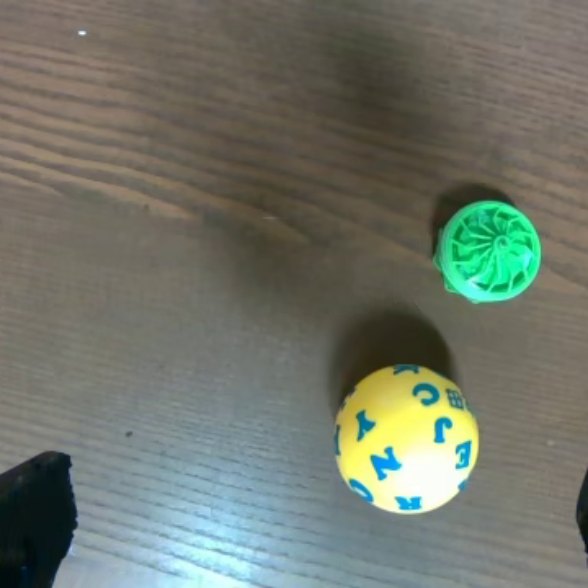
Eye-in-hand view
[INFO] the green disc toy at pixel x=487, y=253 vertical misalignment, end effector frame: Down: 2.6 centimeters.
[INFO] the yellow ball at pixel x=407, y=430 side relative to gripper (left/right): Right.
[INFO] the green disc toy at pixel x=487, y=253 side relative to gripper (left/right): Right.
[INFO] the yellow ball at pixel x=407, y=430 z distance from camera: 21.8 centimeters.
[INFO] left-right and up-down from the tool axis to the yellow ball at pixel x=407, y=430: Right: 3.7 centimeters and down: 7.4 centimeters.
